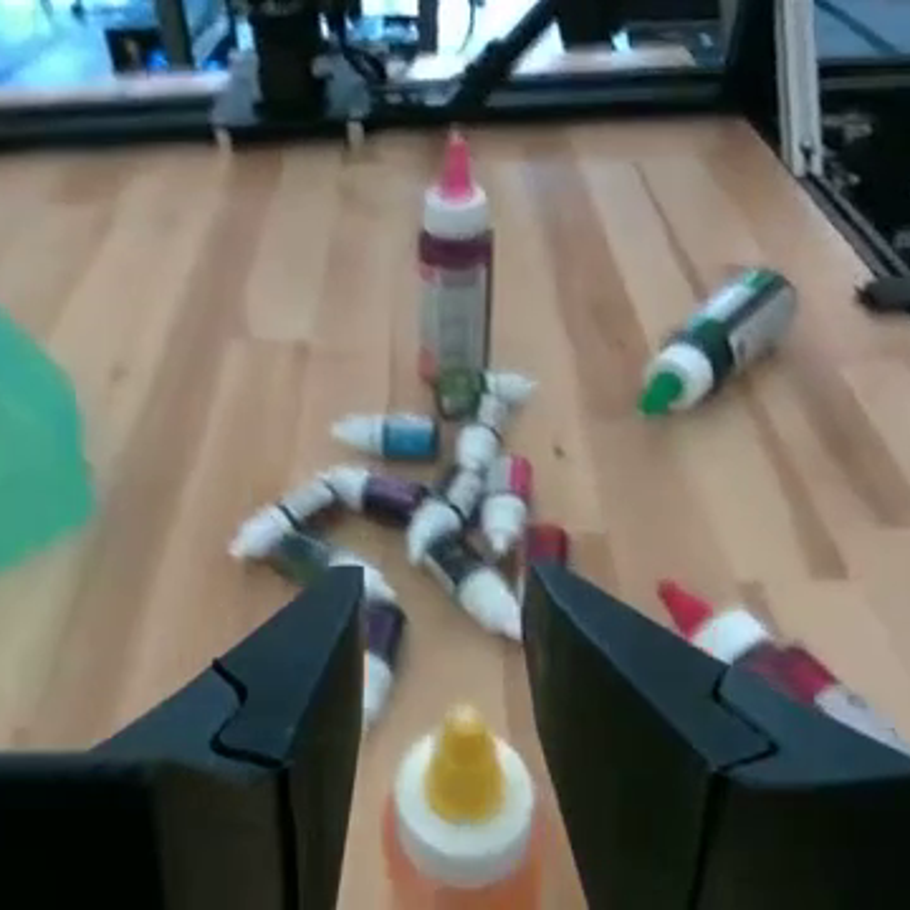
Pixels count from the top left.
Q1. Which way would a fan aimed from the orange bottle at (461, 830) at the placed bottle at (731, 332) push the air, right or left as seen by the camera?
A1. right

Q2. If the frame stays fixed, which way must the picture move to put the placed bottle at (731, 332) in the centre, left or right?
A2. left

Q3. Which of the placed bottle at (731, 332) or the orange bottle at (461, 830) has the larger y coordinate if y increases downward in the image?
A3. the orange bottle

Q4. Suppose the image is rotated 180 degrees. Which of the yellow cap at (461, 774) or the placed bottle at (731, 332) would end up nearer the bottom edge?
A4. the placed bottle

